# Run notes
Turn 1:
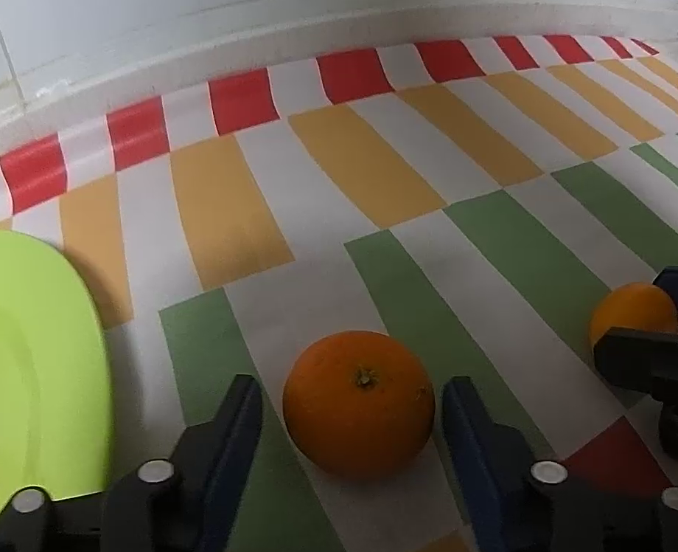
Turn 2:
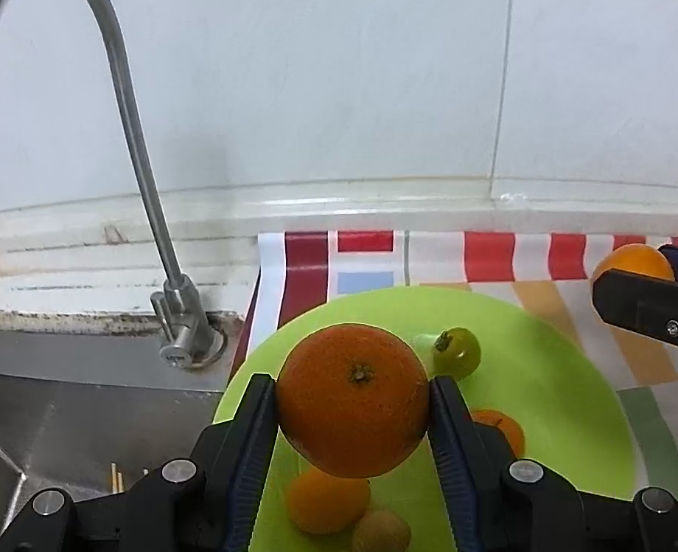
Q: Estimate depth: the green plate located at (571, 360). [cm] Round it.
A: about 24 centimeters
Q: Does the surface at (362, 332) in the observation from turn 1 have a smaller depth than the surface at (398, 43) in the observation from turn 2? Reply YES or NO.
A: YES
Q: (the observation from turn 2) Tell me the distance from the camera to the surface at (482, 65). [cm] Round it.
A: about 27 centimeters
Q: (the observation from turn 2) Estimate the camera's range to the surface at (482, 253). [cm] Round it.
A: about 33 centimeters
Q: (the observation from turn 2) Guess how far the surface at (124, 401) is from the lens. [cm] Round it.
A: about 28 centimeters
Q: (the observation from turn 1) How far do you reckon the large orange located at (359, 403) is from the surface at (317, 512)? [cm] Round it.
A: about 4 centimeters
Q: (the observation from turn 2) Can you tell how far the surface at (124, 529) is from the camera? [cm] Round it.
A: about 6 centimeters
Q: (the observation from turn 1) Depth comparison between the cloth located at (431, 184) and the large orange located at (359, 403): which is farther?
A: the cloth
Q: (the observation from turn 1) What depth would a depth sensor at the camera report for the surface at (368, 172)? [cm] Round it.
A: about 21 centimeters
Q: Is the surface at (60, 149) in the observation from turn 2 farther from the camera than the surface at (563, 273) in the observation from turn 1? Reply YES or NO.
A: YES
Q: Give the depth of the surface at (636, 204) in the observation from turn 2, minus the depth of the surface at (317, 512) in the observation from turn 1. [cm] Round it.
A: 21 centimeters
